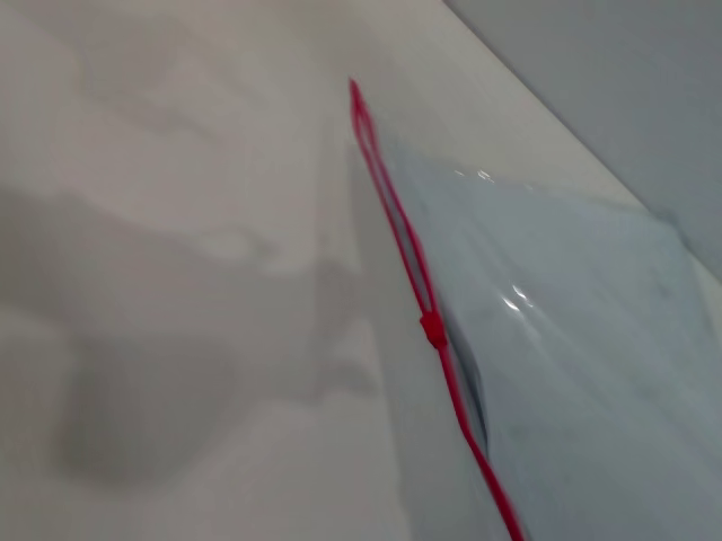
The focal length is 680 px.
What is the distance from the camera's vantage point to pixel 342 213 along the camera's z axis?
14.37 inches

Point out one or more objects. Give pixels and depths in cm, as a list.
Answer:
- slider [431,329]: 32.7 cm

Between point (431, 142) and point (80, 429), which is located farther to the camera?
point (431, 142)

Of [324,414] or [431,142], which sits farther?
[431,142]

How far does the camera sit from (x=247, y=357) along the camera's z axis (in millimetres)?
297

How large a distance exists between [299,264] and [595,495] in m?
0.169

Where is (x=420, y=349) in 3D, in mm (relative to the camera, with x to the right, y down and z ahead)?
(24, 37, 320)

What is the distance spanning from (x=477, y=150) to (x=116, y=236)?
222mm

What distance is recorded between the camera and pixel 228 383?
0.287 m

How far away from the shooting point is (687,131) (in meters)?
0.411

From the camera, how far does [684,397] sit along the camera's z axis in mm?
339

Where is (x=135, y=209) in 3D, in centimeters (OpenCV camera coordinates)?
(-11.3, -3.1, 33.4)

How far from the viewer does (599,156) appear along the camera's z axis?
1.536 feet

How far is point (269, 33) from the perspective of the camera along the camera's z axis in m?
0.454

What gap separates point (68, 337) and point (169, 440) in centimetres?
6.3

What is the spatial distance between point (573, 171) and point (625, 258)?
7.2 centimetres

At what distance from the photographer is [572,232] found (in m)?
0.398

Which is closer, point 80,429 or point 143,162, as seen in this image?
point 80,429
